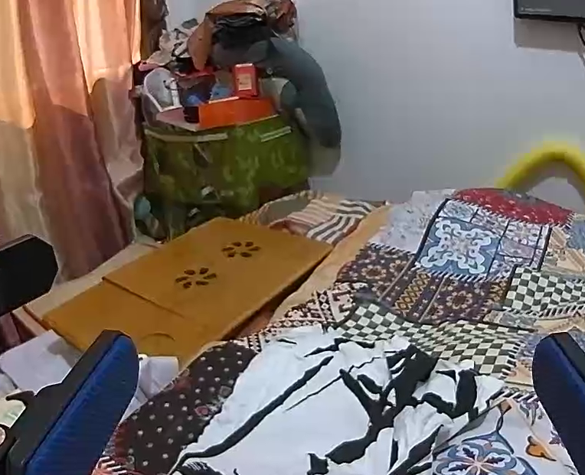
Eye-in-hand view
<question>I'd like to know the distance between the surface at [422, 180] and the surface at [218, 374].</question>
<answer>About 1.42 meters</answer>
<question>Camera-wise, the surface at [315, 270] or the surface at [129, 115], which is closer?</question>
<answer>The surface at [315, 270]</answer>
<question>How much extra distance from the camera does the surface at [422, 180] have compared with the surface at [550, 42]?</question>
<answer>About 0.48 meters</answer>
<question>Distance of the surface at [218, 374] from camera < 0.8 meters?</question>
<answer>Yes</answer>
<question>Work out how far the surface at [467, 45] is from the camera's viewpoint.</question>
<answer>About 1.47 meters</answer>
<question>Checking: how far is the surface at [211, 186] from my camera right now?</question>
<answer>About 1.79 meters</answer>
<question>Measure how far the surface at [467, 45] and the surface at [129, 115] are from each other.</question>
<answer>About 1.39 meters</answer>
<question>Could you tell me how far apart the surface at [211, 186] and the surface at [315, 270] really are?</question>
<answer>About 0.97 meters</answer>
